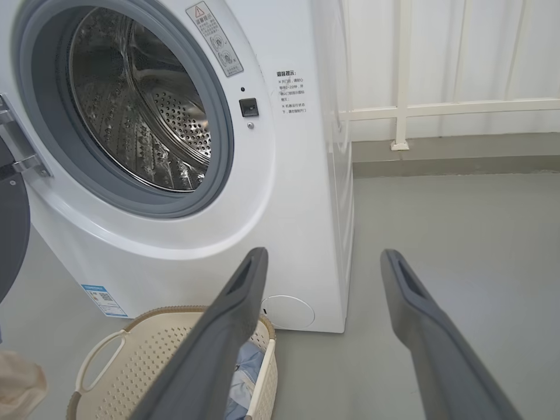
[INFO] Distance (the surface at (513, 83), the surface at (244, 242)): 1.00 metres
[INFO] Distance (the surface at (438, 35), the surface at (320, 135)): 0.87 metres
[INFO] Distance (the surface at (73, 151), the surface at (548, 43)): 1.28 metres
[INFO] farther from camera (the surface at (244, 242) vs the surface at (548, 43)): the surface at (548, 43)
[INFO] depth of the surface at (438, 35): 0.88 metres
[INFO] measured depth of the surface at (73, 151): 0.48 metres
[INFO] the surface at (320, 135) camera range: 0.33 metres
